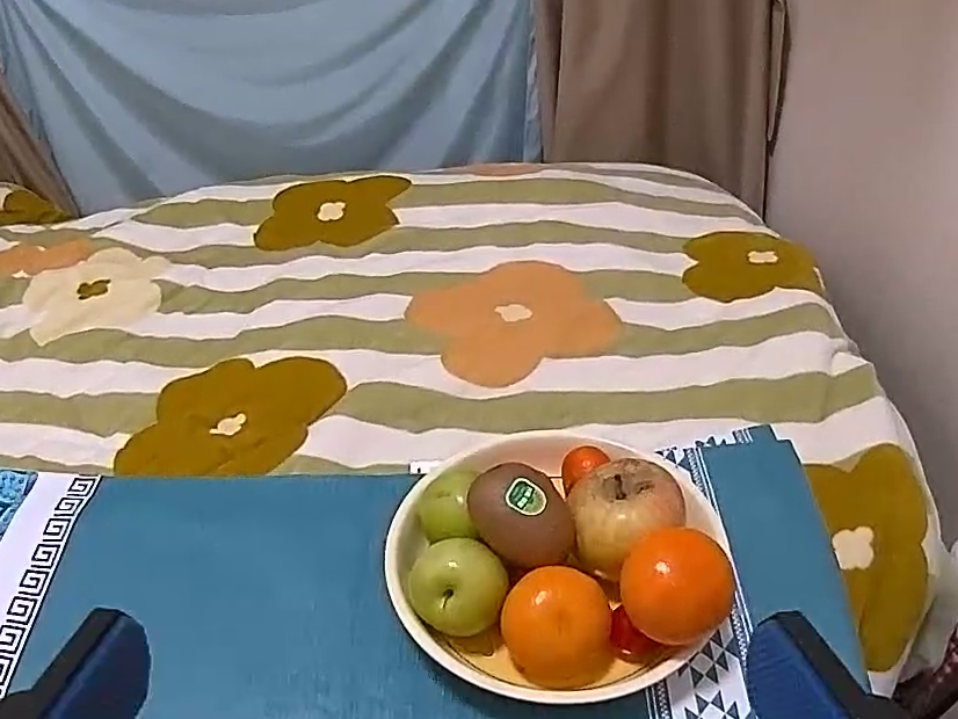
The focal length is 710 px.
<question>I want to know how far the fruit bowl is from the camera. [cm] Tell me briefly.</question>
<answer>Looks like 35.7 centimetres.</answer>
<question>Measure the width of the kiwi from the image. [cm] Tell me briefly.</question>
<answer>About 5.0 centimetres, judging by the image.</answer>
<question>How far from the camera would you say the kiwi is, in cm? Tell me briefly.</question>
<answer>37.2 centimetres or so.</answer>
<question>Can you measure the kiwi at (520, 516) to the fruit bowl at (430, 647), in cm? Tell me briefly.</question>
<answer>The distance is about 8.3 centimetres.</answer>
